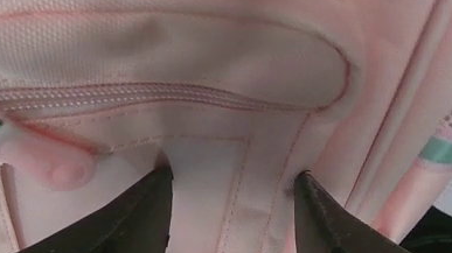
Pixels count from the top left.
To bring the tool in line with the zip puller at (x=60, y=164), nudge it left.
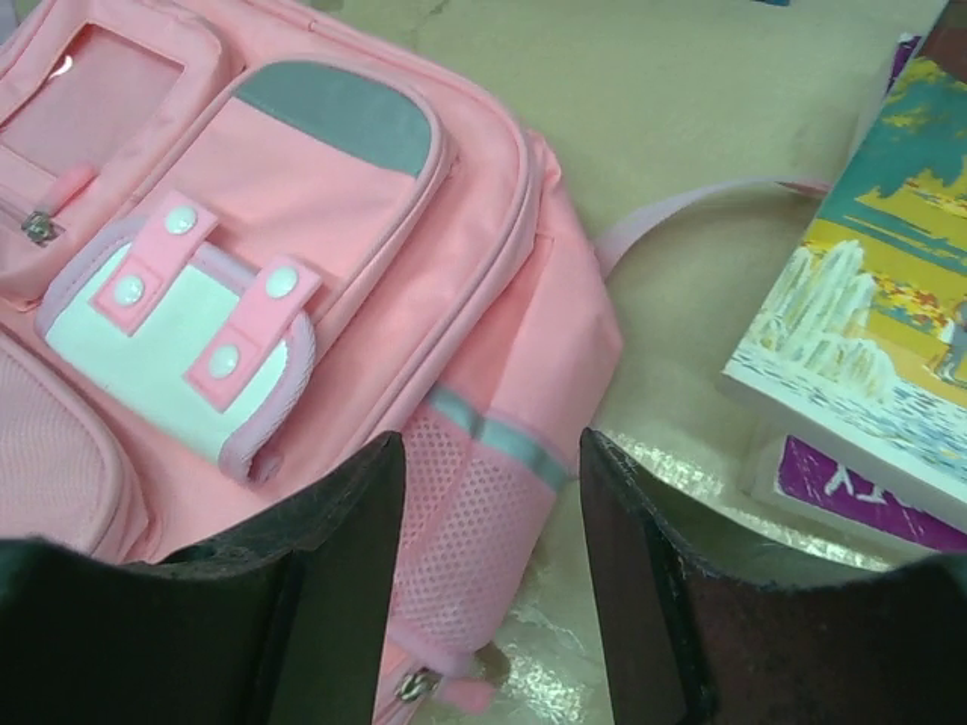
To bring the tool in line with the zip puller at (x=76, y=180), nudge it left.
